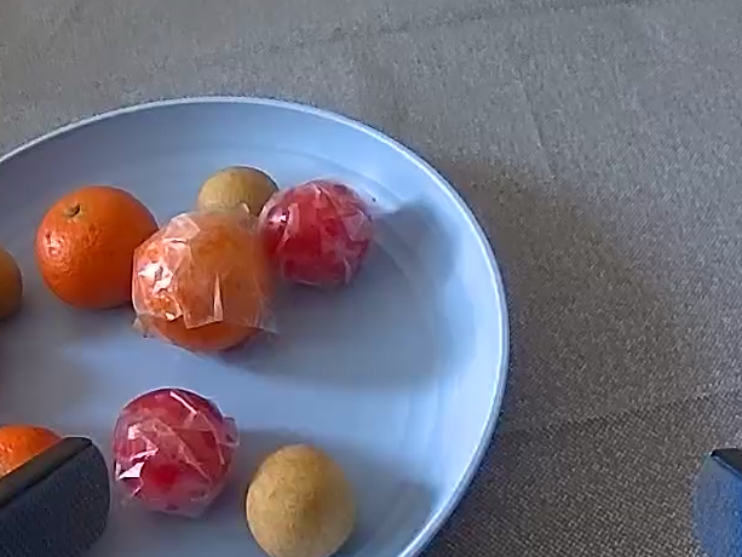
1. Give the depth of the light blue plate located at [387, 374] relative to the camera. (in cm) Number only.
24.0
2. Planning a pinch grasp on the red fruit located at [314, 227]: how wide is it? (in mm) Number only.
31
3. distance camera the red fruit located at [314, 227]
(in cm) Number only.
24.8
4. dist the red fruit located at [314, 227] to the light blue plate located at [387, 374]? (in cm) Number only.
4.5
